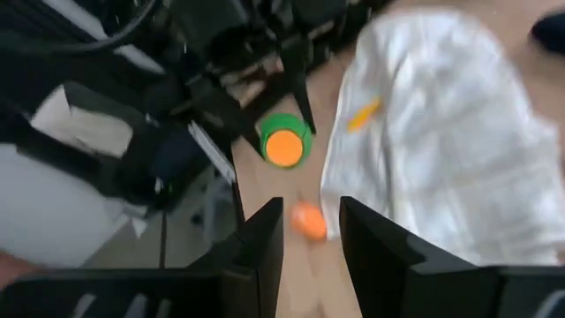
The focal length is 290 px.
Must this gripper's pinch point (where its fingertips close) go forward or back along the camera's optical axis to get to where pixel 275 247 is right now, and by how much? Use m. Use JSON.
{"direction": "back", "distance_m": 0.029}

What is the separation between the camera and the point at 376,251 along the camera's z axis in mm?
71

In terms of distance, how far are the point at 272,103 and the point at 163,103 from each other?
0.430m

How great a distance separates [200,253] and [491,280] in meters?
2.211

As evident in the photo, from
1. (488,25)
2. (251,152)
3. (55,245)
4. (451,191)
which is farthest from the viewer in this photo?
(55,245)

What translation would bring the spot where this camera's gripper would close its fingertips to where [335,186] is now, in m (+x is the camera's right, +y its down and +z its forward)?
(0.062, 0.023, 0.319)

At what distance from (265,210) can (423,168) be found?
1.013 ft

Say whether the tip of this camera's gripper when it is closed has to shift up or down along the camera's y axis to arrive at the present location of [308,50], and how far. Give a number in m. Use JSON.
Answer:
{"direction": "up", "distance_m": 0.111}

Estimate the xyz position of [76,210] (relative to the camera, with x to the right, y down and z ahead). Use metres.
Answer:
(-2.123, 0.517, 2.853)

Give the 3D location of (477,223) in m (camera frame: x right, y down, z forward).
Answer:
(0.188, 0.064, 0.281)

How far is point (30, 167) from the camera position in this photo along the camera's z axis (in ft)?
8.074

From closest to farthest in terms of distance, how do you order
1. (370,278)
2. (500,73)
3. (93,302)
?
1. (93,302)
2. (370,278)
3. (500,73)

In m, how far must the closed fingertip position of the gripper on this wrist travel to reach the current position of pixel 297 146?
0.117

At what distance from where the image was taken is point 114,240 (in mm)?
3142

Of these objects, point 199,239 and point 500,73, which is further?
point 199,239

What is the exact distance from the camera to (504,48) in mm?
373

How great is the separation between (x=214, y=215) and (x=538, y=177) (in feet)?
6.422

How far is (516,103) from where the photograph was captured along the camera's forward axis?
0.996ft

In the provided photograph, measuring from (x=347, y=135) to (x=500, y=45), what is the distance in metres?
0.236

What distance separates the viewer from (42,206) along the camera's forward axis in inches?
106.44

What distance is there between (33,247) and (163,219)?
1.543m

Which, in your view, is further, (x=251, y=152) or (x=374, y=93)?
(x=251, y=152)

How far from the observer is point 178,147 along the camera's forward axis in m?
0.843

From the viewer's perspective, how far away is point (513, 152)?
281 mm

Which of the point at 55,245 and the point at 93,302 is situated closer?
the point at 93,302

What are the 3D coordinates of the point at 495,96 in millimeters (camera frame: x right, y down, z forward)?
(232, -70, 316)

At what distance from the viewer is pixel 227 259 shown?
0.061 m
